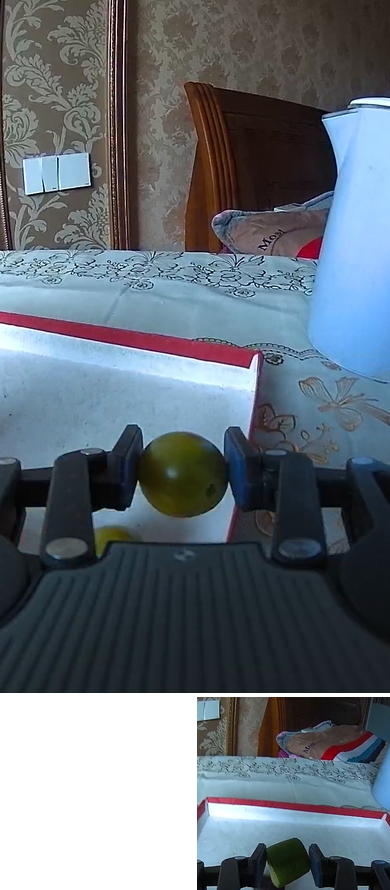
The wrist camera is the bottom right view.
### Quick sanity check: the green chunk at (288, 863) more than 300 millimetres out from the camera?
no

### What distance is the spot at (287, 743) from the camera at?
1114 millimetres.

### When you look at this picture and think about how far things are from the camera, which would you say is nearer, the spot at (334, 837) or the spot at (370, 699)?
Pretty sure it's the spot at (334, 837).

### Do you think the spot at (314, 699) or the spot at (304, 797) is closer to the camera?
The spot at (304, 797), by the look of it.

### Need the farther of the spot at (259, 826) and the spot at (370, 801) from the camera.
The spot at (370, 801) is further.

